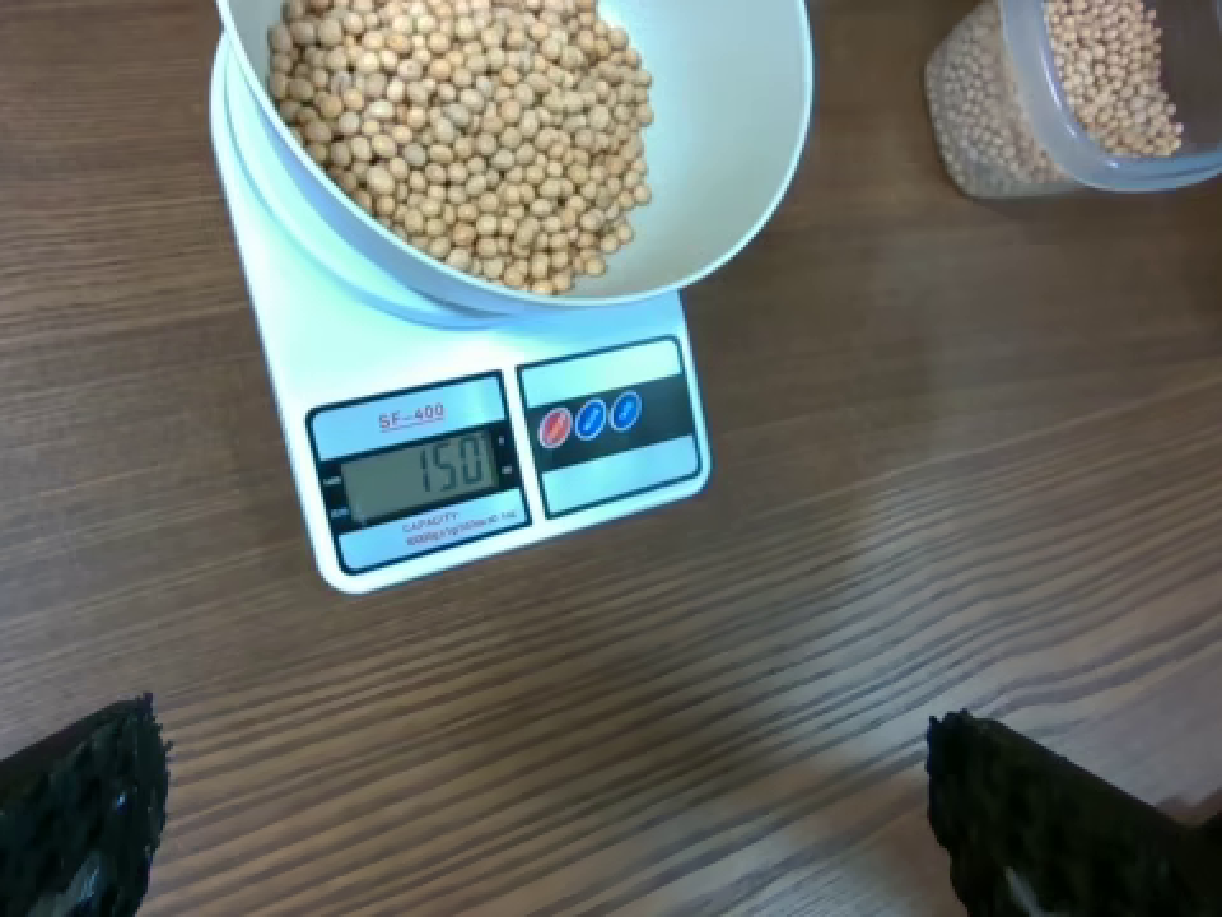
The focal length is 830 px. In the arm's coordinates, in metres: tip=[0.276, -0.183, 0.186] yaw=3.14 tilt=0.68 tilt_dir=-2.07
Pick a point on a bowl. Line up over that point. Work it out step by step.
Bowl: pixel (726, 49)
Where the gripper would land: (350, 630)
Offset right in the image ≈ 0.102 m
Offset up in the image ≈ 0.190 m
Image right, in the arm's axes = (cos(yaw), sin(yaw)) = (cos(3.14), sin(3.14)) = (-1.000, 0.002)
Image up, in the arm's axes = (-sin(yaw), cos(yaw)) = (-0.002, -1.000)
Move = offset right × image right + offset up × image up = 0.102 × (-1.000, 0.002) + 0.190 × (-0.002, -1.000) = (-0.102, -0.190) m
New position = tip + move = (0.276, -0.183) + (-0.102, -0.190) = (0.174, -0.373) m
Distance to move = √((-0.102)² + (-0.190)²) = 0.216 m
Lined up before the move (within 0.02 m)? 0.216 ≥ 0.02, so no
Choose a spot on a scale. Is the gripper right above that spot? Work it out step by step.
Scale: pixel (490, 431)
Where the gripper would land: (350, 630)
Offset right in the image ≈ 0.042 m
Offset up in the image ≈ 0.068 m
Image right, in the arm's axes = (cos(yaw), sin(yaw)) = (cos(3.14), sin(3.14)) = (-1.000, 0.002)
Image up, in the arm's axes = (-sin(yaw), cos(yaw)) = (-0.002, -1.000)
Move = offset right × image right + offset up × image up = 0.042 × (-1.000, 0.002) + 0.068 × (-0.002, -1.000) = (-0.042, -0.068) m
New position = tip + move = (0.276, -0.183) + (-0.042, -0.068) = (0.234, -0.251) m
Distance to move = √((-0.042)² + (-0.068)²) = 0.080 m
Lined up (within 0.02 m)? 0.080 ≥ 0.02, so no
